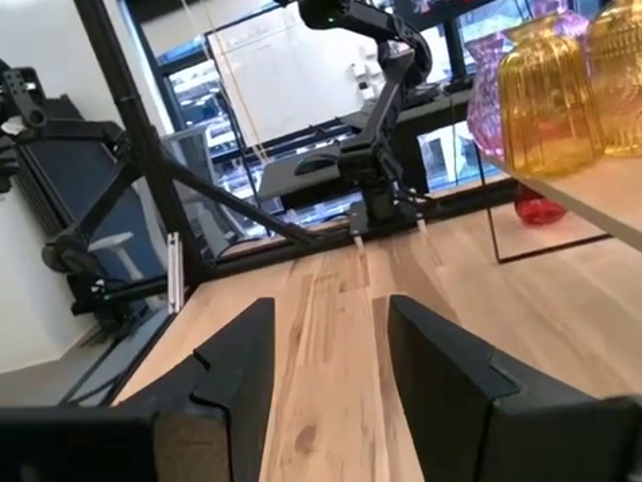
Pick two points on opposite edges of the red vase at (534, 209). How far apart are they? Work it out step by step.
Actual size ≈ 6.0 cm
Edges: (515, 199), (555, 221)
Size in pixels = sqrt((555 - 515)^2 + (221 - 199)^2) = 46 px
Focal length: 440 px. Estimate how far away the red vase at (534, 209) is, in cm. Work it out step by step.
Distance from the camera = focal length * actual size / size in pixels = 440 * 6.0 / 46 = 57.4 cm
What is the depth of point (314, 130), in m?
3.390
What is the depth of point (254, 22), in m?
3.178
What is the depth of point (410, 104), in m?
1.162
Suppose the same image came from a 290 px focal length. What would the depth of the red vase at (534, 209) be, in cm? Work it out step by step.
Distance from the camera = focal length * actual size / size in pixels = 290 * 6.0 / 46 = 37.8 cm
